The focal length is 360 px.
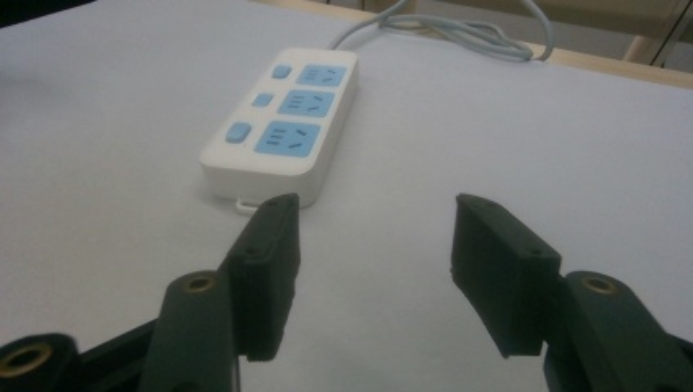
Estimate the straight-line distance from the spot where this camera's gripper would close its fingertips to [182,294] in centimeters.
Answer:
6.3

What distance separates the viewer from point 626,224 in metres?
0.210

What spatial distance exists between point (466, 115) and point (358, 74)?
0.369ft

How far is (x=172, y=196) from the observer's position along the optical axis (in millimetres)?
228

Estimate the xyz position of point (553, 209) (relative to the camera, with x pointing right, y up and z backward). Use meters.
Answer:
(0.128, -0.009, -0.218)

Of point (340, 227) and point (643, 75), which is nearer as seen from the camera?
point (340, 227)

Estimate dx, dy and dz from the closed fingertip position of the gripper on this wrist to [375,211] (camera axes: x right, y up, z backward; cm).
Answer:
(0.9, -0.3, -10.6)

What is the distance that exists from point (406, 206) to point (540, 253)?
151 mm

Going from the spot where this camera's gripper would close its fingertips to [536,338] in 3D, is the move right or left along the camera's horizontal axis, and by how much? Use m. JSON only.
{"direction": "right", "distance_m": 0.030}

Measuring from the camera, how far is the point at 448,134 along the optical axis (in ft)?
0.898

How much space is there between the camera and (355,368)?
0.154 m

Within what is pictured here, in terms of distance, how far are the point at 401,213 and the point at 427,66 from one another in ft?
0.665

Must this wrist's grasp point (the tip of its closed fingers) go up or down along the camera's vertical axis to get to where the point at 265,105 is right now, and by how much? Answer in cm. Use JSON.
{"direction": "up", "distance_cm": 7.0}

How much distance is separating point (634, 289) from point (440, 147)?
5.53 inches

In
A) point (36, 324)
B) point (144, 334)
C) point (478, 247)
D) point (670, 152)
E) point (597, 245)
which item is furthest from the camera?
point (670, 152)

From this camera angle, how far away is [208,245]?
7.87 inches

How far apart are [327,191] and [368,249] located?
0.168 ft

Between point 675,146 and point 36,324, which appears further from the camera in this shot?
point 675,146

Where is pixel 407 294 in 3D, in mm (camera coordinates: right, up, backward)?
(31, -50, -179)

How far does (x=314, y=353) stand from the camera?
15.8 cm

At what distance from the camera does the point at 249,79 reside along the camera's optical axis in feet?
1.105

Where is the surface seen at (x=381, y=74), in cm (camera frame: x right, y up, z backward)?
(3.4, 11.7, -34.2)

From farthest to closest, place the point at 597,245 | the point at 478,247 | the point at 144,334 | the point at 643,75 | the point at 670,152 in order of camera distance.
the point at 643,75, the point at 670,152, the point at 597,245, the point at 478,247, the point at 144,334

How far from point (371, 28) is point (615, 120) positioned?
270mm

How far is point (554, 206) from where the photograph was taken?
0.220 meters

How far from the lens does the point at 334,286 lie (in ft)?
0.596

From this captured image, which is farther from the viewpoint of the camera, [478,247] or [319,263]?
[319,263]
